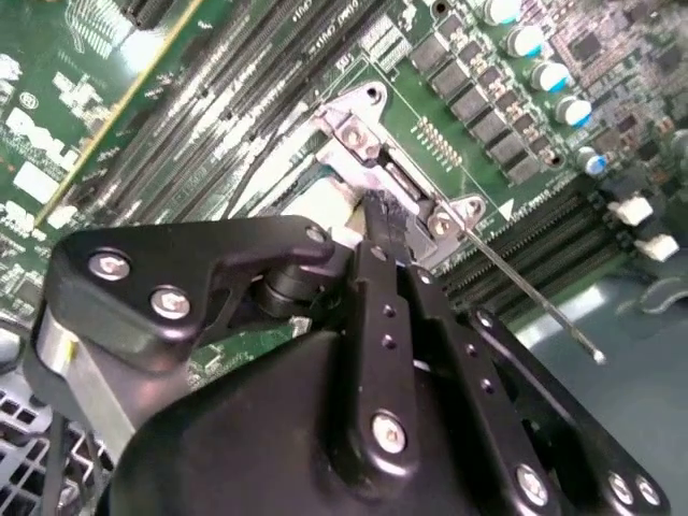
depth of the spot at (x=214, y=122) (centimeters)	14.7
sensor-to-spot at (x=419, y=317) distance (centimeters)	10.5
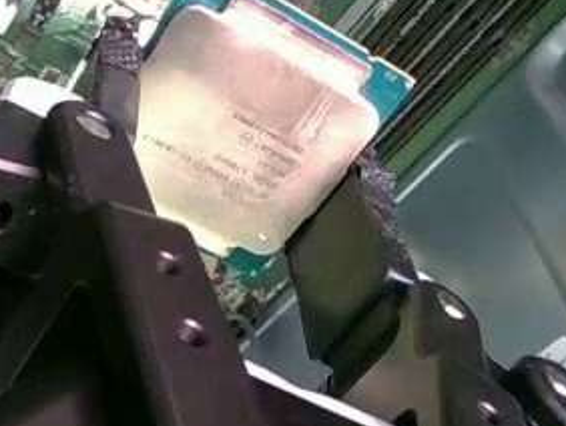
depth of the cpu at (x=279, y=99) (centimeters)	14.0
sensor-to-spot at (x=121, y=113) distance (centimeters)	12.1
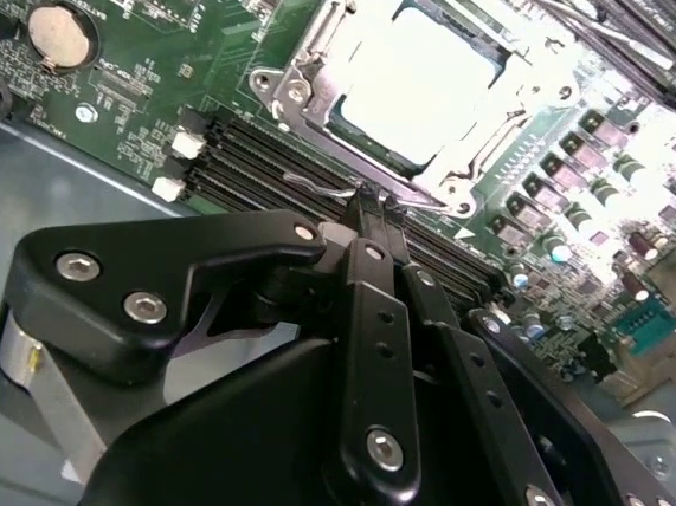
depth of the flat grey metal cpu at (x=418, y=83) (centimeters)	16.1
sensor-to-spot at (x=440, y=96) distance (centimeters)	16.4
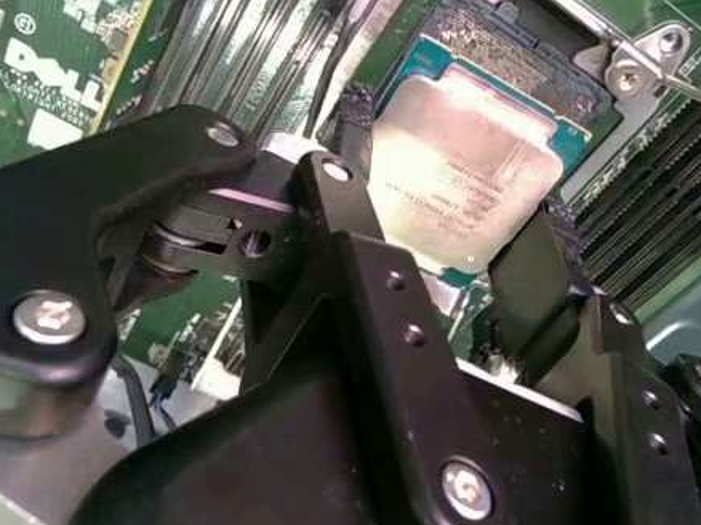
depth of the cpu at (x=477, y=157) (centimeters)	13.8
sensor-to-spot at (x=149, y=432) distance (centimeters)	21.2
